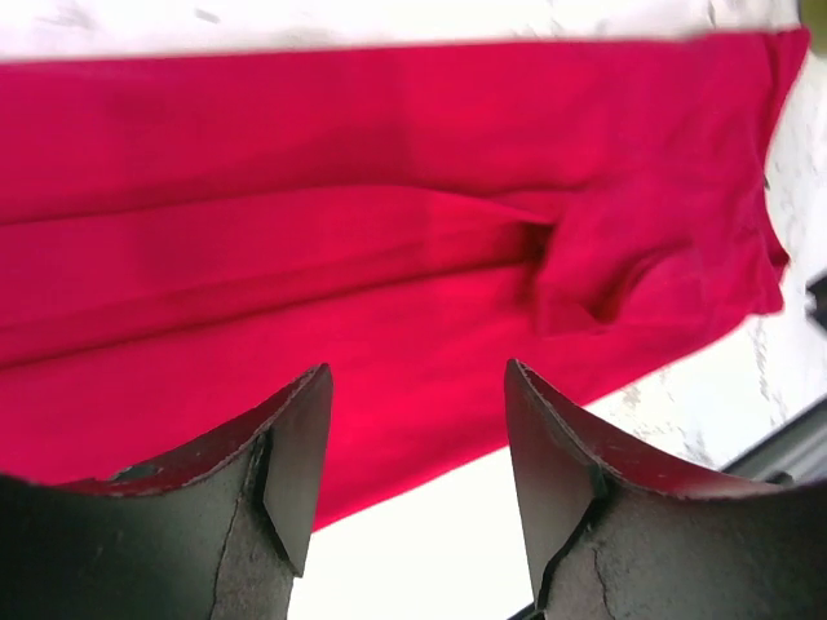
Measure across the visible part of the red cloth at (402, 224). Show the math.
Actual size ≈ 20.8 cm
Endpoints: (395, 49), (413, 486)
Size in pixels = √((413 − 395)² + (486 − 49)²) = 437 px
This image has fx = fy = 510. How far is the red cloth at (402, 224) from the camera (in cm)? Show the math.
Depth = focal length × actual size ÷ size in pixels = 510 × 20.8 ÷ 437 = 24.3 cm
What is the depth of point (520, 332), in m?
0.280
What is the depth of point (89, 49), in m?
0.165
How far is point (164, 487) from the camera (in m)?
0.060
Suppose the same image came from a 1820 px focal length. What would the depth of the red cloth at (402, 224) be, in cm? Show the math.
Depth = focal length × actual size ÷ size in pixels = 1820 × 20.8 ÷ 437 = 86.6 cm
